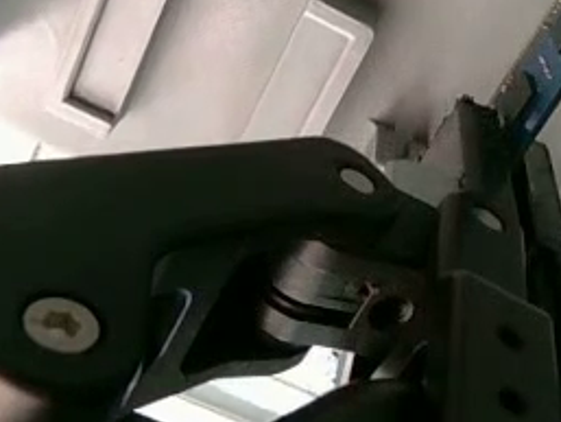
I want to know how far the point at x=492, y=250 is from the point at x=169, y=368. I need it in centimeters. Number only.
4.5
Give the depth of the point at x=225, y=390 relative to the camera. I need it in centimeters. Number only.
28.9
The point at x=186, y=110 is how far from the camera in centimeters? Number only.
23.6
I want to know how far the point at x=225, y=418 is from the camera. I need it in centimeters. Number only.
29.3
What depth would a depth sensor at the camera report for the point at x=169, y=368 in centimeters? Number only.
10.3
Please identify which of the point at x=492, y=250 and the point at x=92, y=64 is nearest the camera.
point at x=492, y=250
